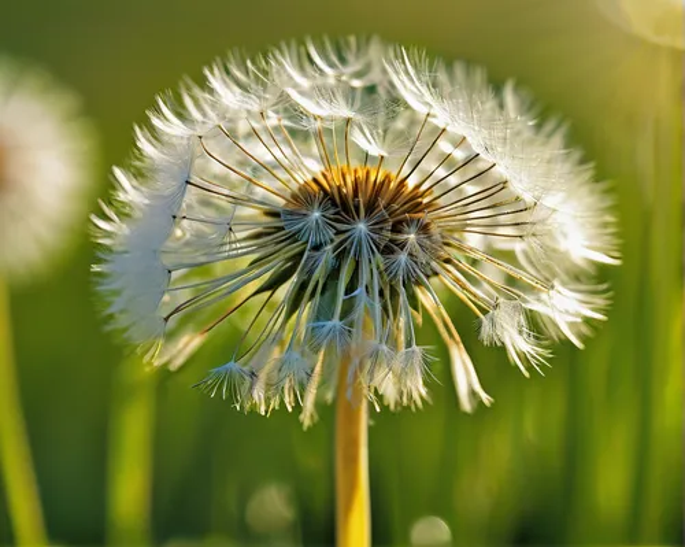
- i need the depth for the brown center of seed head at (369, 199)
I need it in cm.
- 13.0 cm.
